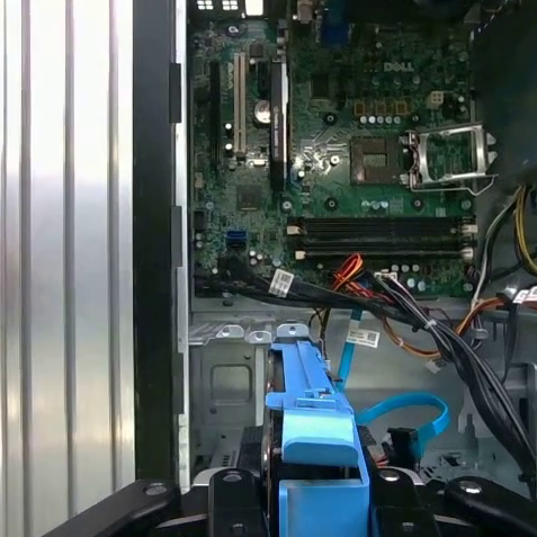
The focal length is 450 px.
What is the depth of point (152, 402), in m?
0.226
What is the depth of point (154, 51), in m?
0.228
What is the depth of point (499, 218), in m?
0.383
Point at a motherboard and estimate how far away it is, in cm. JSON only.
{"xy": [305, 112], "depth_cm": 39.1}
